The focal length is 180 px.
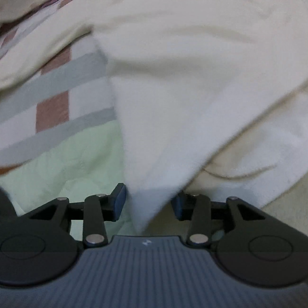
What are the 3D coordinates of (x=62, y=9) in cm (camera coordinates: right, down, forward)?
(-23.9, -38.4, 30.4)

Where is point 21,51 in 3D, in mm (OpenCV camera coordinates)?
(-319, -246, 285)

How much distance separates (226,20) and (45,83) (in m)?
0.325

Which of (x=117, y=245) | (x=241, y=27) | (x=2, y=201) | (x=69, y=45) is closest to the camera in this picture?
(x=117, y=245)

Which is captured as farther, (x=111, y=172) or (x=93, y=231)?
(x=111, y=172)

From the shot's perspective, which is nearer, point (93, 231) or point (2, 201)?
point (93, 231)

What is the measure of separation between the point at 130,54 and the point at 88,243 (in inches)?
8.76

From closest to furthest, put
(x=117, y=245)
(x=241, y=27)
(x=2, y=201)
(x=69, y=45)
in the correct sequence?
(x=117, y=245) → (x=2, y=201) → (x=241, y=27) → (x=69, y=45)

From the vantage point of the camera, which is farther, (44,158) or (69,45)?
(69,45)

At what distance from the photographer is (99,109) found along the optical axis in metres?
0.219

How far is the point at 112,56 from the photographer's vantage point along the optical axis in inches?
8.43

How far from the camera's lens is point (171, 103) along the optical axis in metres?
0.185

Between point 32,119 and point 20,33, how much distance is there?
36.2 centimetres

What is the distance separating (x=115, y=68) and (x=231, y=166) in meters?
0.187

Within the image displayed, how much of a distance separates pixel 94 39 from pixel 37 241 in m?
0.312

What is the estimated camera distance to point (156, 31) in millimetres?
218

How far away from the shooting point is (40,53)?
0.266m

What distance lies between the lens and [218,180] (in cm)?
14.2

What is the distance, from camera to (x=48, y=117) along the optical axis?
0.228 m

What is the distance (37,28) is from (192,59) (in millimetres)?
423

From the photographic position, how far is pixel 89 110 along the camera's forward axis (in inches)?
8.69

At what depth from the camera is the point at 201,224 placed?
74 millimetres

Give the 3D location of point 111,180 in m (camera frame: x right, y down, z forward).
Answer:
(-0.045, 0.029, 0.186)
